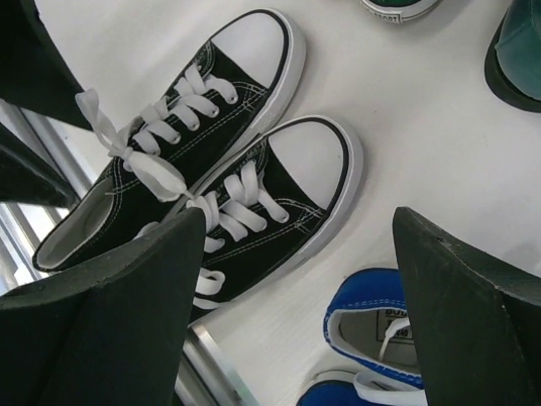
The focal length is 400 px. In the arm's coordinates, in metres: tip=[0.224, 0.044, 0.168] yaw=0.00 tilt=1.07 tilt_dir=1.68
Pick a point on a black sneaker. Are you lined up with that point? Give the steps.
Black sneaker: at (278, 201)
Going straight down, the gripper lands at: (340, 230)
Error right in the picture ≈ -0.039 m
Error up in the picture ≈ 0.019 m
Picture right, in the arm's axes = (cos(yaw), sin(yaw)) = (cos(0.00), sin(0.00)) = (1.000, 0.000)
Picture up, in the arm's axes = (-sin(yaw), cos(yaw)) = (0.000, 1.000)
Move = error right × picture right + error up × picture up = -0.039 × (1.000, 0.000) + 0.019 × (0.000, 1.000) = (-0.039, 0.019) m
New position = tip + move = (0.224, 0.044) + (-0.039, 0.019) = (0.185, 0.063) m
Length of the move = √((-0.039)² + 0.019²) = 0.043 m
Lined up (within 0.02 m)? 0.043 ≥ 0.02, so no
